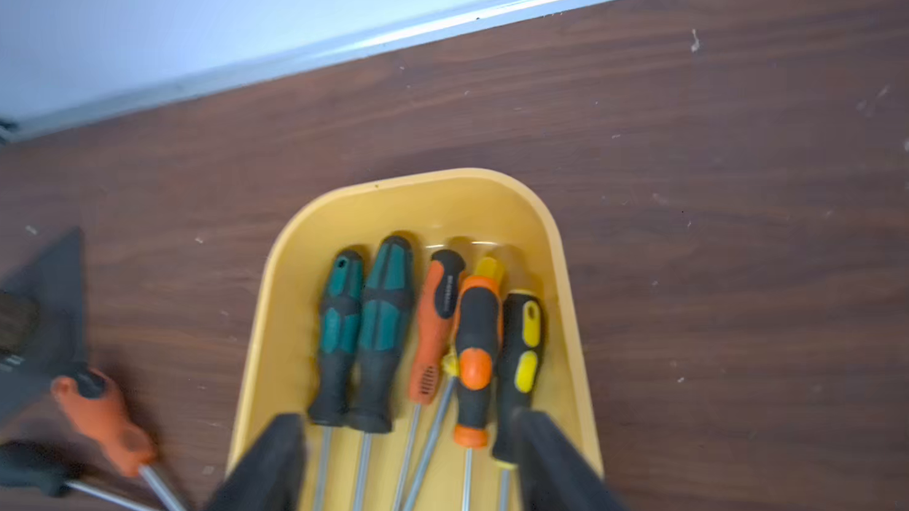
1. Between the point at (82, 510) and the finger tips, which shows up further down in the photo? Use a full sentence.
In the photo, the point at (82, 510) appears further down.
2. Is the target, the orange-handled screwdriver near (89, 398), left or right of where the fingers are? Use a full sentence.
Horizontally, the orange-handled screwdriver near (89, 398) is offset from the gripper to the left.
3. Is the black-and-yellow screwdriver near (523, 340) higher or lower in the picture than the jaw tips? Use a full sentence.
In the picture, the black-and-yellow screwdriver near (523, 340) appears higher than the jaw tips.
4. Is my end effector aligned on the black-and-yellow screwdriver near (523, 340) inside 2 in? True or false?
False
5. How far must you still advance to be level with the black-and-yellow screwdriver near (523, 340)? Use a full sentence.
The along-axis distance from the fingertips to the black-and-yellow screwdriver near (523, 340) works out to 10.6 cm.
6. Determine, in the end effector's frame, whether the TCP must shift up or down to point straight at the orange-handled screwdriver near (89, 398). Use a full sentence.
In the gripper frame, pointing straight at the orange-handled screwdriver near (89, 398) requires the gripper to move down.
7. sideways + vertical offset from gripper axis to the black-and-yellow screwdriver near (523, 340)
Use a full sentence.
To line the gripper up with the black-and-yellow screwdriver near (523, 340) in its own frame, it should move 6.3 cm to the right and 7.2 cm down.
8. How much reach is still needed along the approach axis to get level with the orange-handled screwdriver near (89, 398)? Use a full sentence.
Depth-wise, along the approach, the orange-handled screwdriver near (89, 398) lies in front of the fingers by 14.0 cm.
